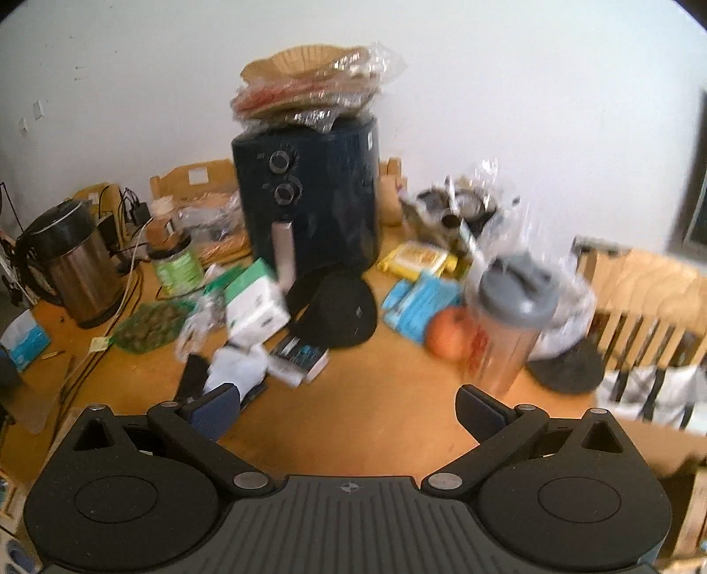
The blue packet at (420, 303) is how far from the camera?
520 millimetres
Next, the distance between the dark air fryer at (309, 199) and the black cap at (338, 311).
186 millimetres
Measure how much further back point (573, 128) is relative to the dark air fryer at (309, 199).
112 millimetres
